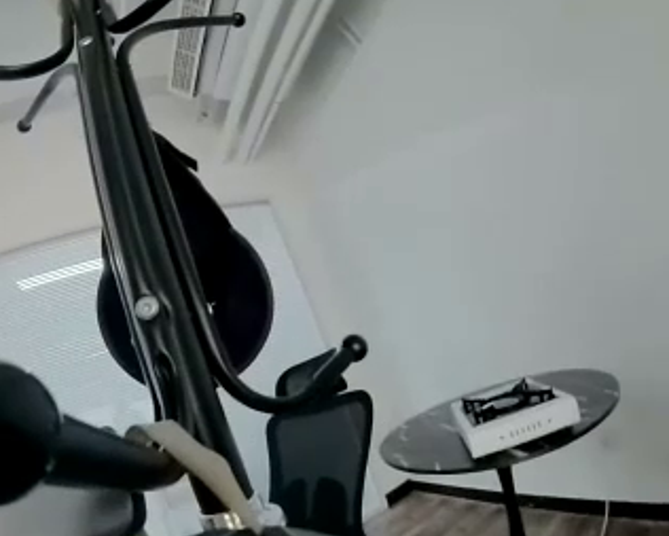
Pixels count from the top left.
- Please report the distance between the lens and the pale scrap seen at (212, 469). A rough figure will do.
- approximately 9 centimetres
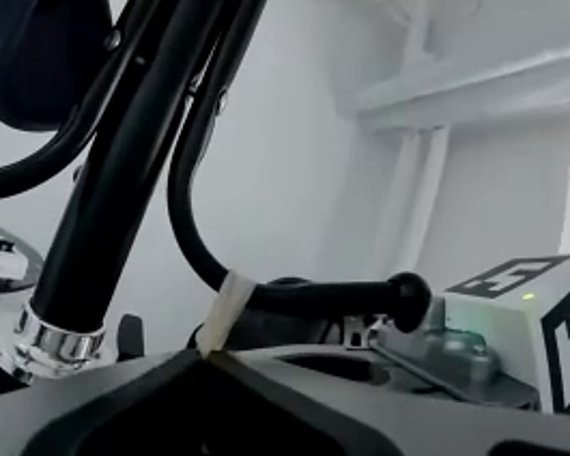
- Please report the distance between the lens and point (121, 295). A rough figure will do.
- approximately 139 centimetres
